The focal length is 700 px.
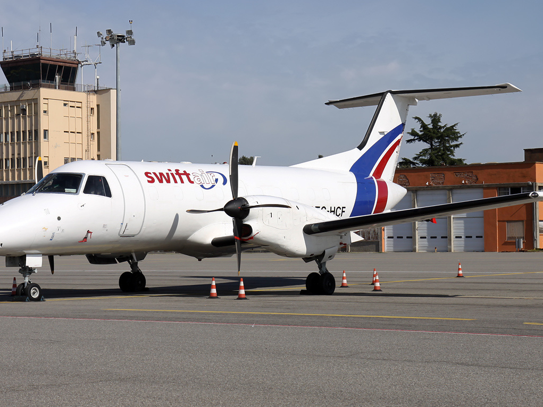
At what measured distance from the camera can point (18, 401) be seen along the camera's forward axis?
6.17 meters

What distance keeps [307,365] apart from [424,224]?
51692 mm

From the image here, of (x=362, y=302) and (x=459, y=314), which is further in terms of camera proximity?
(x=362, y=302)

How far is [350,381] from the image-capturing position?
7033 mm

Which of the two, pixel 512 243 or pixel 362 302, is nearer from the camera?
pixel 362 302

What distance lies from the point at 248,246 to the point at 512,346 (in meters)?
9.60

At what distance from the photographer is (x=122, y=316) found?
12.8 metres

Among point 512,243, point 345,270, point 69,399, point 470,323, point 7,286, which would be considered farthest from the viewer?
point 512,243

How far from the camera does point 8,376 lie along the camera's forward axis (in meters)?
7.24

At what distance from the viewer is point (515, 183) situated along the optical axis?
56.1m

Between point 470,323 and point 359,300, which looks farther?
point 359,300

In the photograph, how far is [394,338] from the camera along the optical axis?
993 centimetres

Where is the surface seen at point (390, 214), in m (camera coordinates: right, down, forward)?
(2.95, 0.29, 17.51)

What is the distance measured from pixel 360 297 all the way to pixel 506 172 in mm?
42854

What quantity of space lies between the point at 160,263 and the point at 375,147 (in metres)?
20.3

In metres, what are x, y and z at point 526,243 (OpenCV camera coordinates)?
(20.12, 3.17, 55.67)

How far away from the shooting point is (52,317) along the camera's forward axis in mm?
12553

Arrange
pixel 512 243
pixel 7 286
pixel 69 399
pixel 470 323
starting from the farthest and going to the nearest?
pixel 512 243, pixel 7 286, pixel 470 323, pixel 69 399

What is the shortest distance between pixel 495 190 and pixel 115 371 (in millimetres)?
53155

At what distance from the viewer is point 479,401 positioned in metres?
6.14

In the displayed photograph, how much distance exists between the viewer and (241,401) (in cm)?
618

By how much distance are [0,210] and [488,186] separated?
47.8 metres

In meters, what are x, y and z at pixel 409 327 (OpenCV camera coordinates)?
(2.19, 1.97, 11.11)
